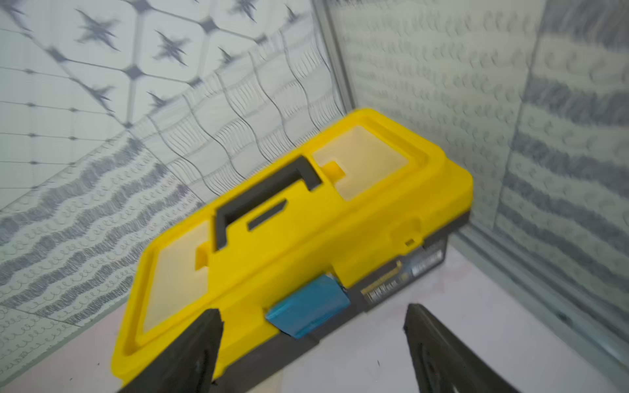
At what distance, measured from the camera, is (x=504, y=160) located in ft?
0.87

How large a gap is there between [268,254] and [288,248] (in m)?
0.02

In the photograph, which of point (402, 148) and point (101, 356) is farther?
point (101, 356)

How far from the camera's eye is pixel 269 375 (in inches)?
11.61

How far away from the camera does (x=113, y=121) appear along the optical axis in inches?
14.75

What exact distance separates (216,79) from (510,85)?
427mm

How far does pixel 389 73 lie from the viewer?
36.7cm

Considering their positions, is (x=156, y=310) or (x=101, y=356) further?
(x=101, y=356)

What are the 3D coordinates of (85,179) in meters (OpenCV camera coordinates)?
(-0.409, -0.020, 0.398)

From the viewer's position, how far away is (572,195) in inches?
8.71

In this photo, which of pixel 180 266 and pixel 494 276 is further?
pixel 494 276

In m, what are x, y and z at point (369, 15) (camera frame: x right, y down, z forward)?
(0.088, -0.248, 0.333)

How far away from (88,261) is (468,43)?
2.400 ft

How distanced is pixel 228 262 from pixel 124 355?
10.5 cm

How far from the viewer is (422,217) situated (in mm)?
190

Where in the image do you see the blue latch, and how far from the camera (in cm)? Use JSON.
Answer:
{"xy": [308, 311], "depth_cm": 20.0}

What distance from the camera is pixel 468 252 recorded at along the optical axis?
29.7 centimetres

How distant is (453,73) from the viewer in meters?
0.26
